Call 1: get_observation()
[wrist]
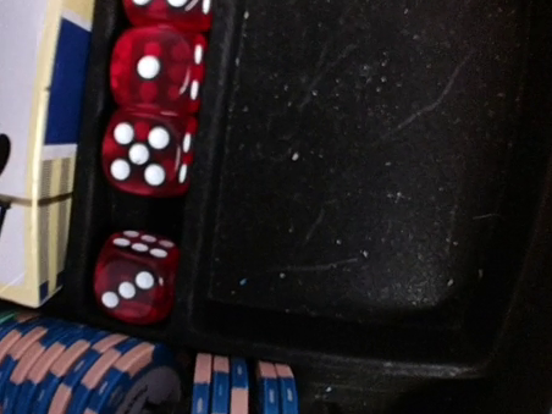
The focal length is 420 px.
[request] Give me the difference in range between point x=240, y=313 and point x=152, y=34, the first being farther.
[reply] 2.4 cm
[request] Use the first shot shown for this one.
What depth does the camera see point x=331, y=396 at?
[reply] 10.3 cm
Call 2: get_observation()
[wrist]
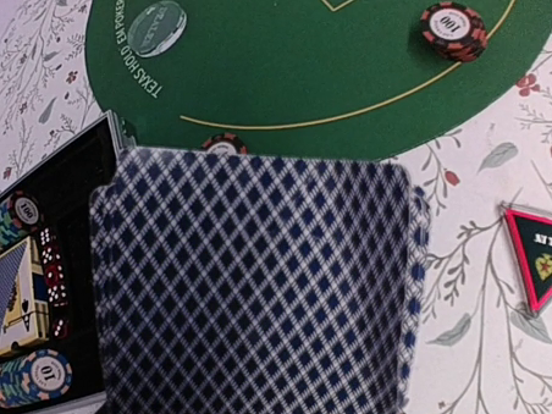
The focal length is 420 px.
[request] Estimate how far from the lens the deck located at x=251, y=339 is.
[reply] 6.9 cm
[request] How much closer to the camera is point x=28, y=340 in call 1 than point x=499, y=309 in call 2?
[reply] 13.3 cm
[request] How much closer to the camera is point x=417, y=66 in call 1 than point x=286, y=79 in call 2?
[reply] 20.7 cm
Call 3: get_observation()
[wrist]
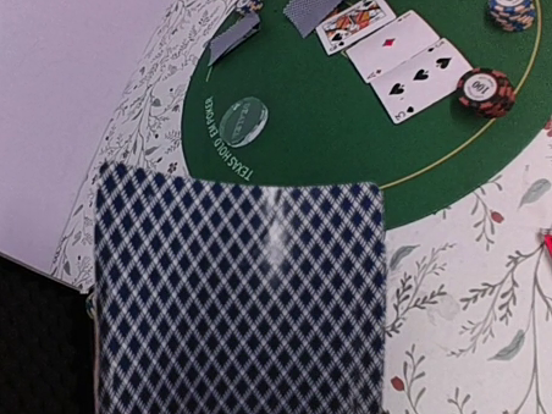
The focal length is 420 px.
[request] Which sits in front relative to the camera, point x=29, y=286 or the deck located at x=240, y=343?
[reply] The deck located at x=240, y=343
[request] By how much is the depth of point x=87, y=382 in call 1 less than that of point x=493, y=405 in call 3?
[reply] 14.4 cm
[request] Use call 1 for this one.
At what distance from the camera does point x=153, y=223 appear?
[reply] 8.9 cm
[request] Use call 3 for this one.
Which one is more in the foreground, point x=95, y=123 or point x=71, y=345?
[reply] Point x=71, y=345
